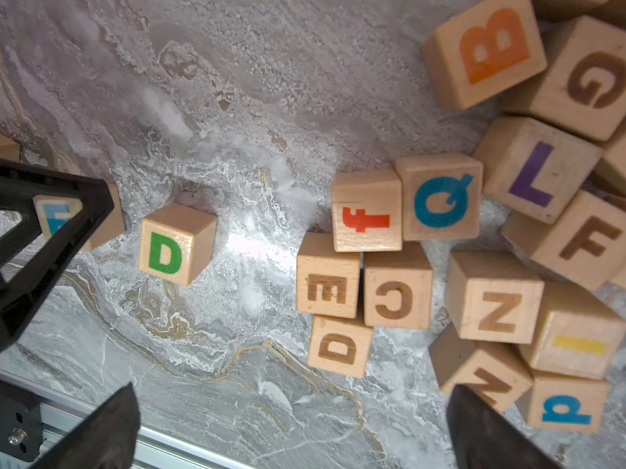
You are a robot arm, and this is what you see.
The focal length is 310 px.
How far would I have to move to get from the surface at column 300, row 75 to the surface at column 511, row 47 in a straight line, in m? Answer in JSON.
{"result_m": 0.084}
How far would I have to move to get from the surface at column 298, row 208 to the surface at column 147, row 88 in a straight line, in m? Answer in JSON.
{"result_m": 0.101}
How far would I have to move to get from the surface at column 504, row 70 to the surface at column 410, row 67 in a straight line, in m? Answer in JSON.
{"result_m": 0.041}
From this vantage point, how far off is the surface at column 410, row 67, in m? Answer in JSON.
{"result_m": 0.145}
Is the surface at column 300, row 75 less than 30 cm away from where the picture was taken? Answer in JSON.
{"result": true}
